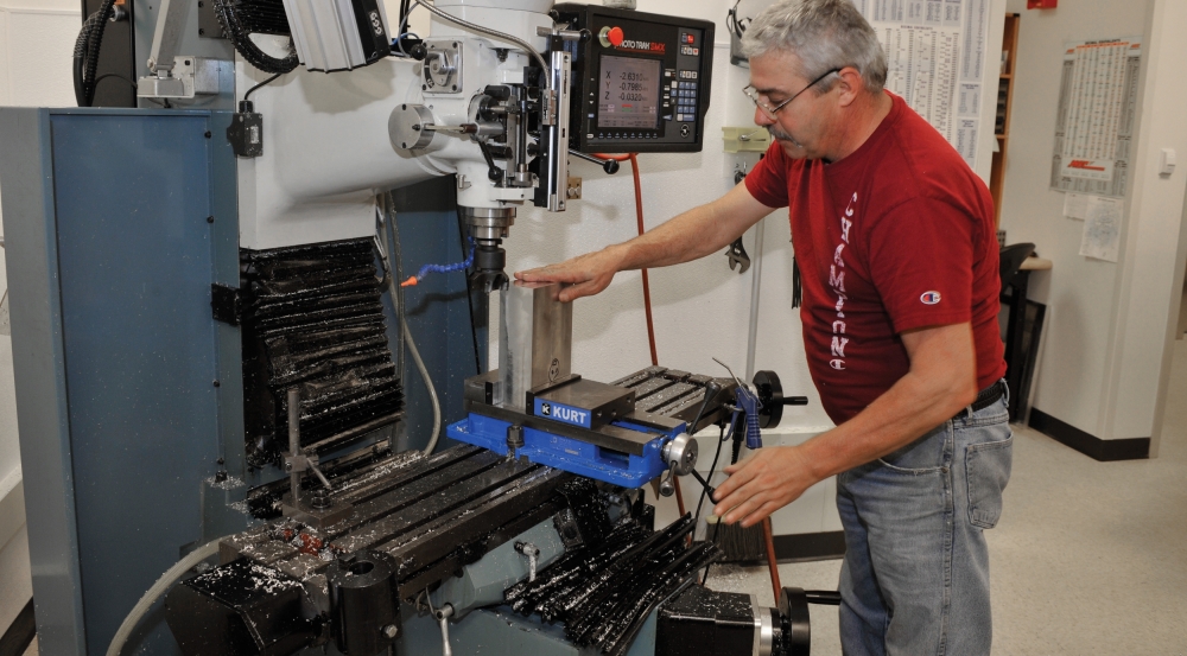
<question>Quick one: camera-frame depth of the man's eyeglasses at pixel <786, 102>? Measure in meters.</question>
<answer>Around 2.32 m.</answer>
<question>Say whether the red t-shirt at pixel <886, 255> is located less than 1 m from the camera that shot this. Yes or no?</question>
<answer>No.</answer>
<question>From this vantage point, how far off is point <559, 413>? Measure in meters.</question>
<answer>Around 2.31 m.</answer>
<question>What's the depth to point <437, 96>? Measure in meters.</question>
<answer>Around 2.20 m.</answer>
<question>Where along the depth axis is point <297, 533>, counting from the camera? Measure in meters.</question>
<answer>Around 2.11 m.</answer>
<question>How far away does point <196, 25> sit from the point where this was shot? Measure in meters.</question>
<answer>Around 2.38 m.</answer>
